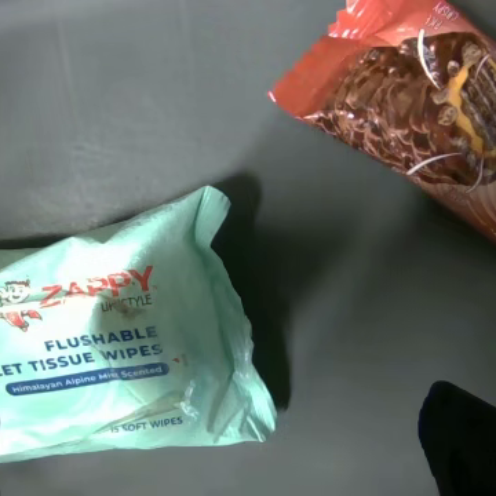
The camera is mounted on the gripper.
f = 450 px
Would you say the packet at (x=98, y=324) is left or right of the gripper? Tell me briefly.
Compared with the jaws, the packet at (x=98, y=324) is off to the left.
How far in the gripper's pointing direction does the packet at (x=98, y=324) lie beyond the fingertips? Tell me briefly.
Looking down the gripper's axis, the fingertips are behind the packet at (x=98, y=324) by 3.1 centimeters.
